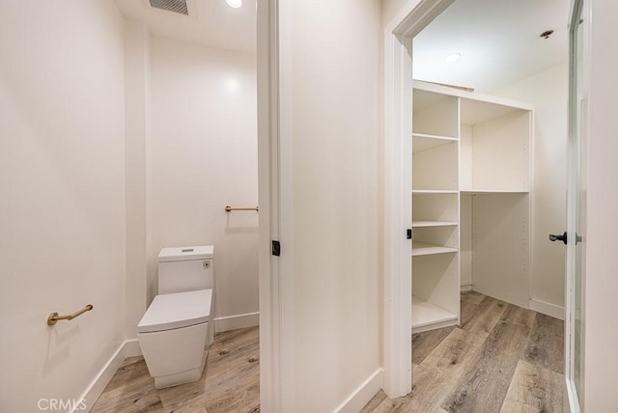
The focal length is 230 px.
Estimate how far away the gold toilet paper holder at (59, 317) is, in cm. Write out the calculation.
Endpoints: (47, 320), (93, 307)
Physical size: about 21.4 cm
Apparent size = sqrt((93 - 47)^2 + (320 - 307)^2) = 48 px
Depth = focal length * physical size / apparent size = 230 * 21.4 / 48 = 102.5 cm
